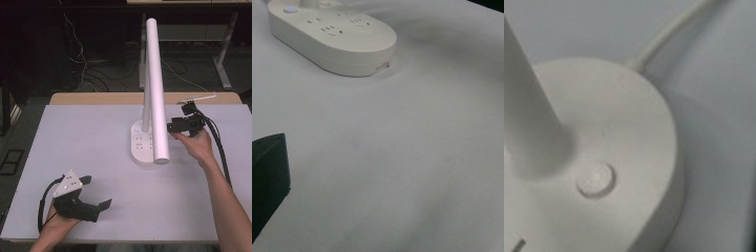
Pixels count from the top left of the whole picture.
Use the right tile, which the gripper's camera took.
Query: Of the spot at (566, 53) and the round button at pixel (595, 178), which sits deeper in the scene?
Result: Ranking the spot at (566, 53) and the round button at pixel (595, 178) by depth, the farther comes out as the spot at (566, 53).
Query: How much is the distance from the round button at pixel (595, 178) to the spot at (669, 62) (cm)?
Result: Between the round button at pixel (595, 178) and the spot at (669, 62), the distance is 8.9 centimetres.
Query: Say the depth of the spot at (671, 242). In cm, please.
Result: The picture puts the spot at (671, 242) at a depth of 18.9 centimetres.
